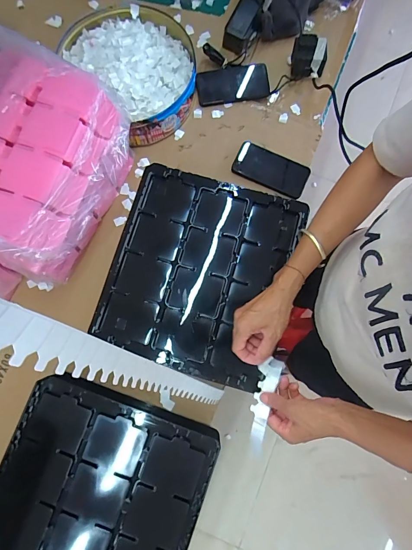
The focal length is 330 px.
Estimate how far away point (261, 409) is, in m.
0.508
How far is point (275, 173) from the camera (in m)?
0.731
